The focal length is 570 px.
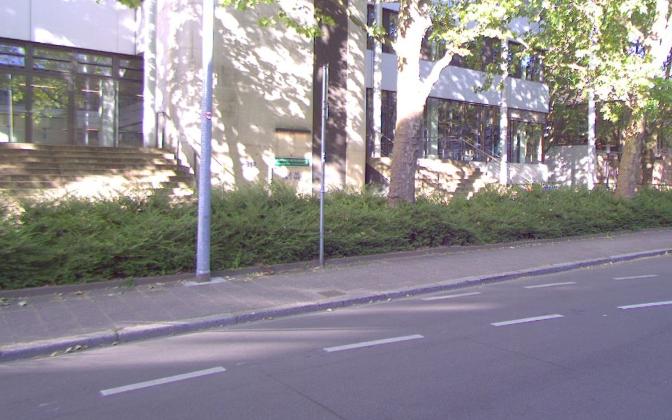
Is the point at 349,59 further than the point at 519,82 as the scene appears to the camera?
No

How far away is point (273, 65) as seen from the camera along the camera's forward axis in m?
17.8

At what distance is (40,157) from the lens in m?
14.7

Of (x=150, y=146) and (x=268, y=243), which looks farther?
(x=150, y=146)

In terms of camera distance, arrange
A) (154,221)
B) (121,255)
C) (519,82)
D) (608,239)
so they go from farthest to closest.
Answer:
(519,82) > (608,239) > (154,221) > (121,255)

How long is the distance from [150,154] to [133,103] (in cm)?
692

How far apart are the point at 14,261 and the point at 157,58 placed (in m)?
11.9

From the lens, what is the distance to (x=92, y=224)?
833cm

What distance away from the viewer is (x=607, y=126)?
43.7 meters

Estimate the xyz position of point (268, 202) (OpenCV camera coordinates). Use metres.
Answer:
(-1.22, -0.14, 10.72)

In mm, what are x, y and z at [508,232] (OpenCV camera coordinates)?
(3850, 500, 12316)

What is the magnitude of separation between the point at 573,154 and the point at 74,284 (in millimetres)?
40655

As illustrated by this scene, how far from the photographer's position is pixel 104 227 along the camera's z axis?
845cm

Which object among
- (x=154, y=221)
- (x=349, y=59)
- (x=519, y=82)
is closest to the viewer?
(x=154, y=221)

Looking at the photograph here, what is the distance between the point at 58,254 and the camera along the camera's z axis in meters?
7.76

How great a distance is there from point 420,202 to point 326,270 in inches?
132

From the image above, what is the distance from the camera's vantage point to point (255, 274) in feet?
28.2

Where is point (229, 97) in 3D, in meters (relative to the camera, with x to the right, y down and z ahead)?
(-3.11, -3.23, 17.08)

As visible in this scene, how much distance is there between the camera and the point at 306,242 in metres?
9.44

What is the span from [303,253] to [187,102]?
30.2ft

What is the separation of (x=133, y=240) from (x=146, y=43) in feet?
33.3

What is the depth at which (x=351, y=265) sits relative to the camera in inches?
369

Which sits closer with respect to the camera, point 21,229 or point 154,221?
point 21,229
